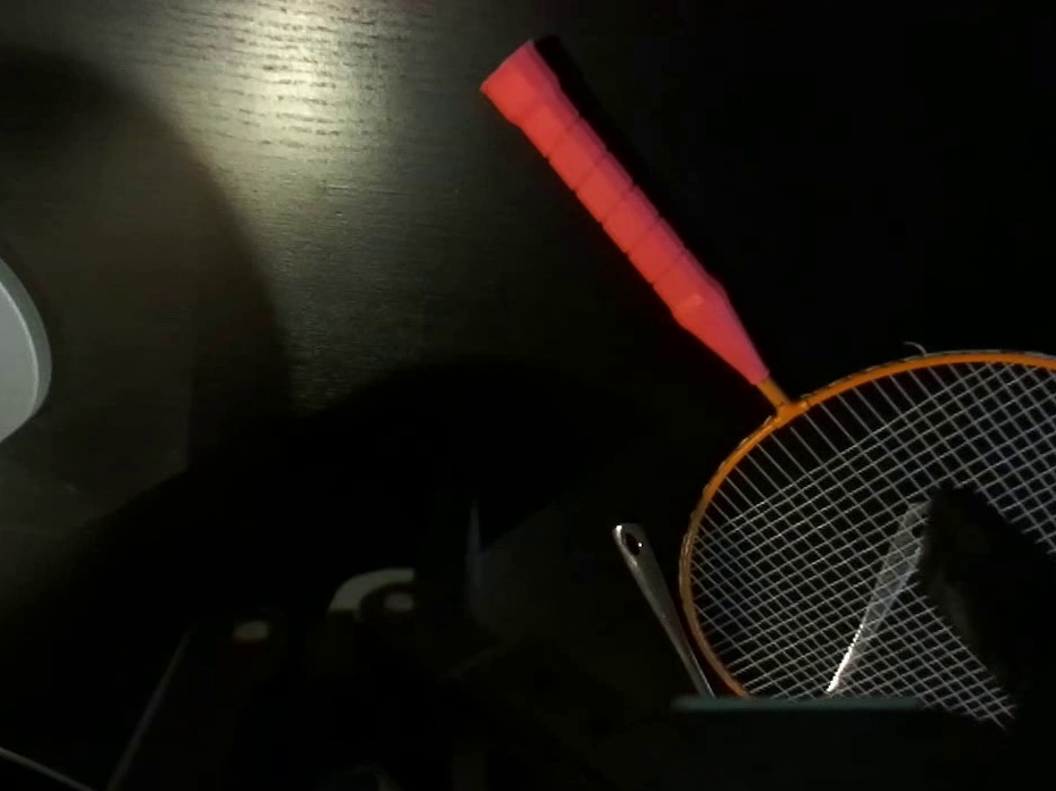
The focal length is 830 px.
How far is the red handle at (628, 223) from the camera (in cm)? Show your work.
True span ≈ 20.5 cm
Edges: (504, 62), (752, 383)
Span in the image = √((752 − 504)² + (383 − 62)²) = 406 px
Distance = focal length × true span / span in the image = 830 × 20.5 / 406 = 41.9 cm
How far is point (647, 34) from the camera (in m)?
0.386
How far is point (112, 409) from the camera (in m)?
0.544
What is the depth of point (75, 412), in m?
0.551
